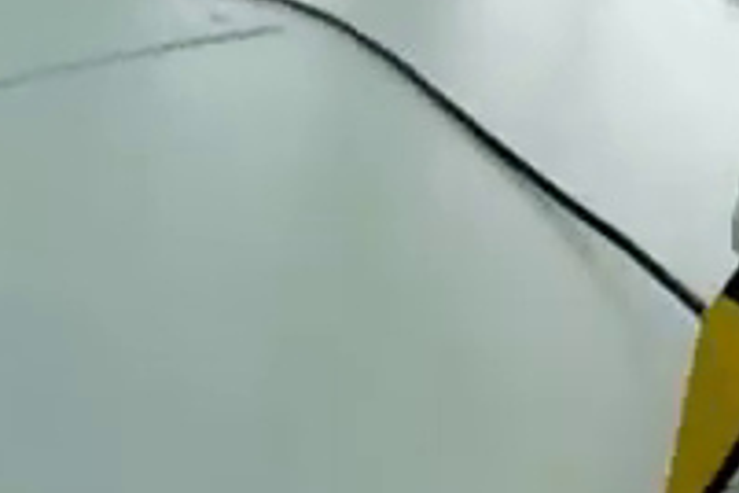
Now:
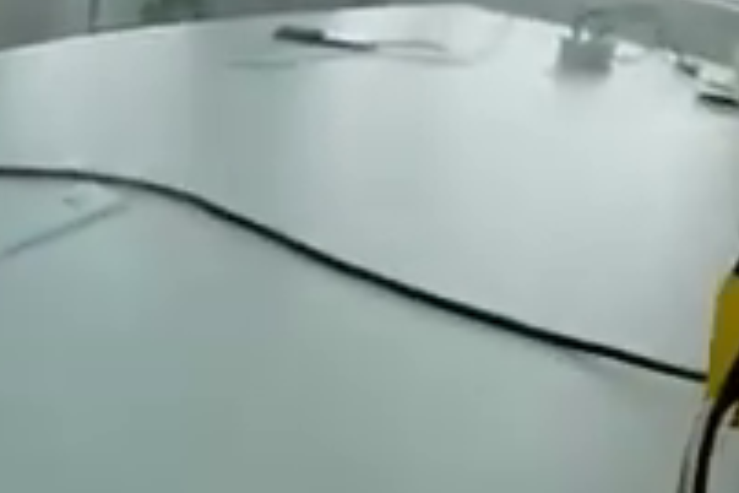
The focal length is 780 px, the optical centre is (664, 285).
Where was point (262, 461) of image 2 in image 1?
[381, 276]
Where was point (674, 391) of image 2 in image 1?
out of view
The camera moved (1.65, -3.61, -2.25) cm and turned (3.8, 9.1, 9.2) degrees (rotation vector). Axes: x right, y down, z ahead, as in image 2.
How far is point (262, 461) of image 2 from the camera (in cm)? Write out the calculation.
Match in image 1: (381, 276)
Lens distortion: too large to triangulate
Depth ≈ 27.6 cm
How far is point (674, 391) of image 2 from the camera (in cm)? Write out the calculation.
Match in image 1: out of view, so can't triangulate
Depth ≈ 41.1 cm
